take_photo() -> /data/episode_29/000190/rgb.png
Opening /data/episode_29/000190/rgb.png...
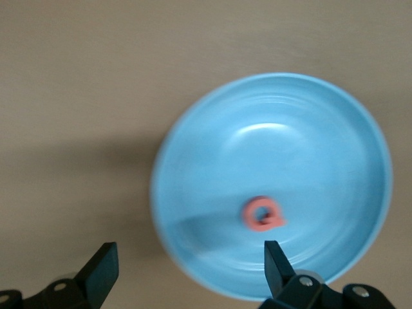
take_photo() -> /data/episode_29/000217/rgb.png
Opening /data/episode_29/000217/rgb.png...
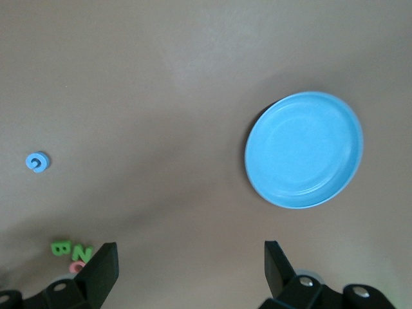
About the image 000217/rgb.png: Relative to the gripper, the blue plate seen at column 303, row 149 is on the right.
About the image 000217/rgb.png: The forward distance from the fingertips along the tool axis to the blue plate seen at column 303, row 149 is 27.0 cm.
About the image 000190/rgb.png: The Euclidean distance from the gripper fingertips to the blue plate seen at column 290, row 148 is 12.0 cm.
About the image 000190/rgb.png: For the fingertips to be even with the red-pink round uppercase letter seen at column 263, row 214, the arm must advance 6.5 cm.
